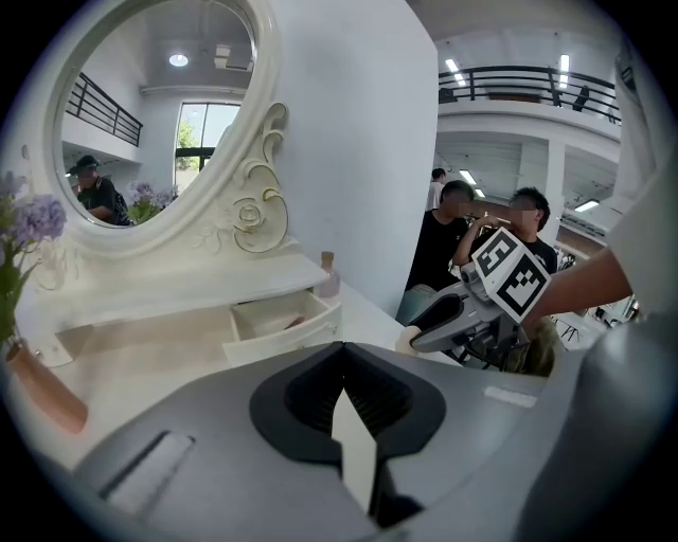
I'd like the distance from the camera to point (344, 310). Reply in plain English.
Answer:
The depth is 0.357 metres.
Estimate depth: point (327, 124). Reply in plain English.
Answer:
Point (327, 124) sits about 0.325 metres away.
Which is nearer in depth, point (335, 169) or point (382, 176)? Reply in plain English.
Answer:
Point (335, 169) is closest.
